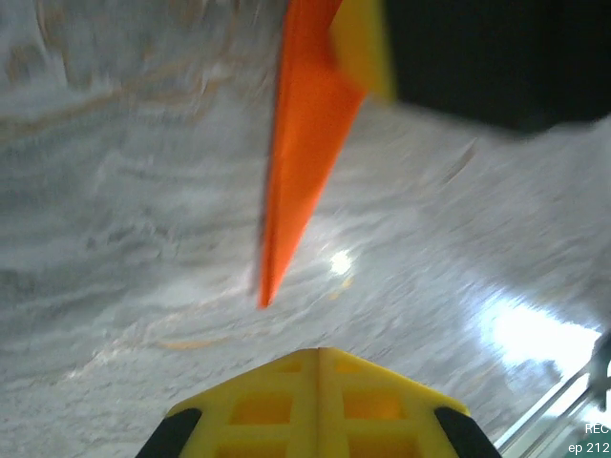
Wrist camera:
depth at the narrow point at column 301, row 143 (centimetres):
13
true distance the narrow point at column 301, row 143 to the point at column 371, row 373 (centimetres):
8
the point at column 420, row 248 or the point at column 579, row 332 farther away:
point at column 579, row 332
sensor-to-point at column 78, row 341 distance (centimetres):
11
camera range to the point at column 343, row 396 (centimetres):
7
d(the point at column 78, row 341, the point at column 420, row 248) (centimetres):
13
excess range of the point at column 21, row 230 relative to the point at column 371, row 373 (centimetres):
2
